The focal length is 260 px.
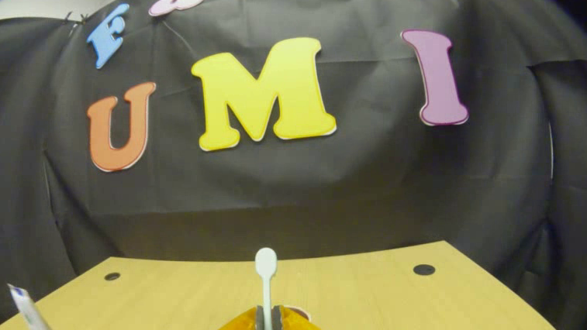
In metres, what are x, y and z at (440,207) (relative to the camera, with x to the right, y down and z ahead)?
(0.389, 0.109, 0.563)

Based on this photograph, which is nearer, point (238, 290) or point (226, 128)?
point (238, 290)

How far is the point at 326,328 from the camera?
321mm

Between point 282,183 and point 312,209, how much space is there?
103 mm

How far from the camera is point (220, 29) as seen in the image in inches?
24.50

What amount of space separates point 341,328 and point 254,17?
879 mm

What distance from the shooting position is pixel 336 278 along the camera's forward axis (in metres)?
0.491

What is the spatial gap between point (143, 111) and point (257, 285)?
0.642 meters

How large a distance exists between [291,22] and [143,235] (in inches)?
32.92

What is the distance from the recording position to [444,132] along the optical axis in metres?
0.533

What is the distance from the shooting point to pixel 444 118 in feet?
1.721

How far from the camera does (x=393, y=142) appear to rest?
0.555m

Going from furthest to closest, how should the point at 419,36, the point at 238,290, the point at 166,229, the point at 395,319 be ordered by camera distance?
1. the point at 166,229
2. the point at 419,36
3. the point at 238,290
4. the point at 395,319

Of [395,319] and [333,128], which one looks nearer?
[395,319]

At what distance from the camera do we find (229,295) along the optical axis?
446 mm

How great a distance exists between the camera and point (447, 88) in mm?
515

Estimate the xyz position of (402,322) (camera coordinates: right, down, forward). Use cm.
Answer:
(19.2, 28.7, 30.5)

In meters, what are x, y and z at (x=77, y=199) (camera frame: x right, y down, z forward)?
(-0.773, 0.103, 0.630)

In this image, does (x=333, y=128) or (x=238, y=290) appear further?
(x=333, y=128)

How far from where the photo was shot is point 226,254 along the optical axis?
0.622 meters

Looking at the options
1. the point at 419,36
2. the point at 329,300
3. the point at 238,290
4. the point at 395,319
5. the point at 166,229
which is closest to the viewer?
the point at 395,319

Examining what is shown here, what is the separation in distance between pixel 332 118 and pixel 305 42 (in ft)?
0.838
